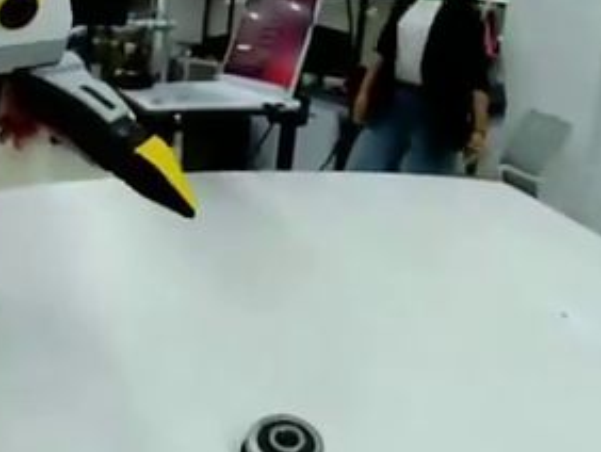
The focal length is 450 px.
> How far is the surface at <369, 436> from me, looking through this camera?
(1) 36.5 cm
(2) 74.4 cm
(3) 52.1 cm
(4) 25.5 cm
4
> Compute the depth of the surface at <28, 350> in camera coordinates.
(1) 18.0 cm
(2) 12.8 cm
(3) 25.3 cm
3
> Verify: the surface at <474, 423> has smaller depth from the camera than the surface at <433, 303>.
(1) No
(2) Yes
2
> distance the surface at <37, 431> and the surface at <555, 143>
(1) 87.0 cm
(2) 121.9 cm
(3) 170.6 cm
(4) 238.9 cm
4
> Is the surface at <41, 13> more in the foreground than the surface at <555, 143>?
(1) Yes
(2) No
1
